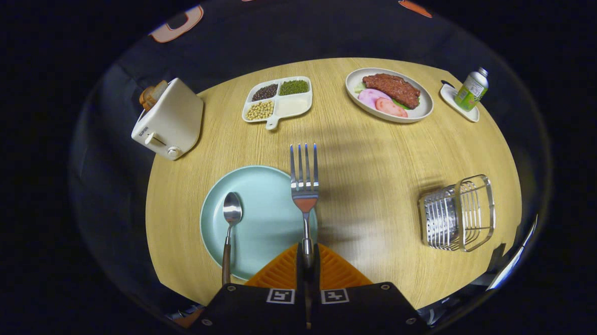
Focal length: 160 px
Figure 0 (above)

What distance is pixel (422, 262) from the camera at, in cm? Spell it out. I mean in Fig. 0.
seventeen centimetres

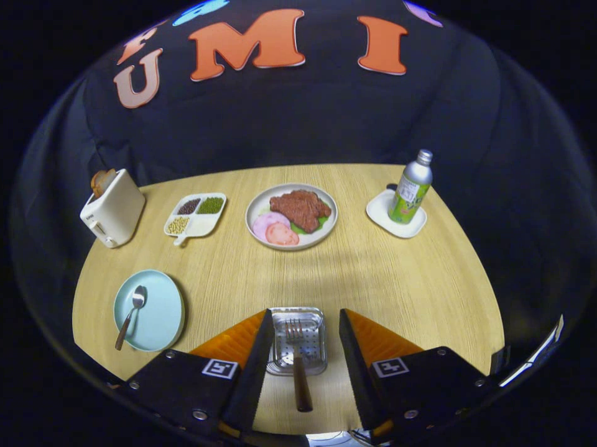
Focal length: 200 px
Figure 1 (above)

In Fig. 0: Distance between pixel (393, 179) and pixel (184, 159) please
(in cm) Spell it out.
forty-nine centimetres

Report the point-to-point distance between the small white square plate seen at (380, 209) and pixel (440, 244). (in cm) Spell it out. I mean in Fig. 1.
seventeen centimetres

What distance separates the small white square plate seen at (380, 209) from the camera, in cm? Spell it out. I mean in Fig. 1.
forty-five centimetres

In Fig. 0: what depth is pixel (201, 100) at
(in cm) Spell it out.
forty-five centimetres

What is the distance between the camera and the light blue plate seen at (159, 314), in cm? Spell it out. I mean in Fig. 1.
thirty centimetres

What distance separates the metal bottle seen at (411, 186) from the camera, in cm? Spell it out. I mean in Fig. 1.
thirty-three centimetres

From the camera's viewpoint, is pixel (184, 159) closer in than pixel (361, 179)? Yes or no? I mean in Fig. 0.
no

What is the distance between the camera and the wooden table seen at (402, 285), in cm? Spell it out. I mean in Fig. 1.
thirty-two centimetres

